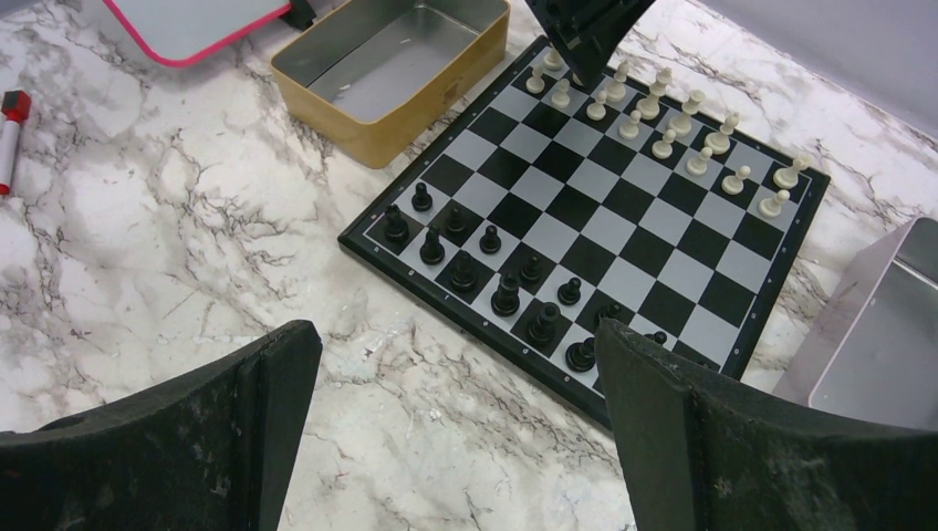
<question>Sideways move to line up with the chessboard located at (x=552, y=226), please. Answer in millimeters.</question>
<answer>Just about 66 millimeters to the right.</answer>
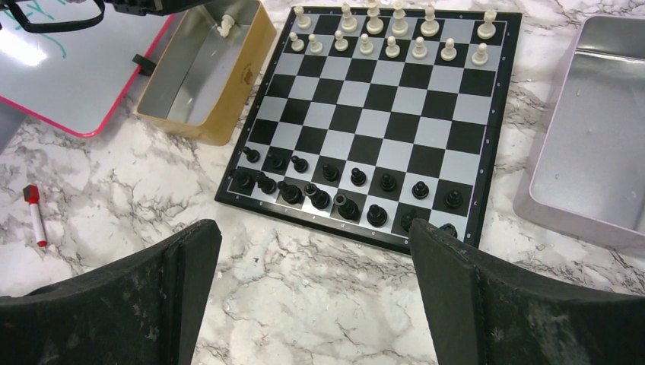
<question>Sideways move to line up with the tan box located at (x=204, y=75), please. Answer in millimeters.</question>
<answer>Just about 166 millimeters to the left.</answer>
